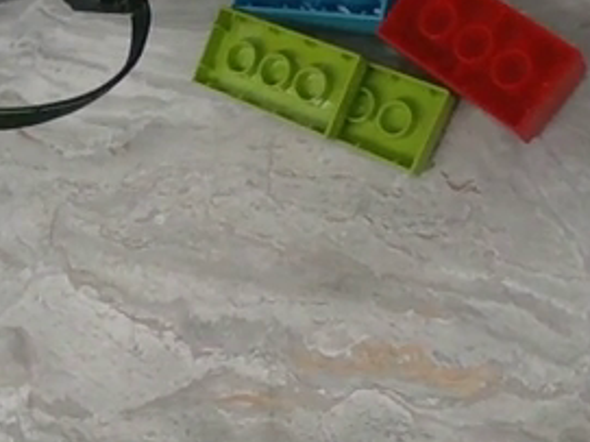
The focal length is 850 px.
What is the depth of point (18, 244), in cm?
40.0
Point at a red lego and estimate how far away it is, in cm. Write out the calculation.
Position in the image: (499, 59)
Endpoints: (453, 90), (511, 8)
Apparent size = sqrt((511 - 453)**2 + (90 - 8)**2) = 100 px
Physical size ~ 3.2 cm
Distance from the camera = focal length * physical size / apparent size = 850 * 3.2 / 100 = 27.2 cm
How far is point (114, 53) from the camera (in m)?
0.383
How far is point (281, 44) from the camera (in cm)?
31.9
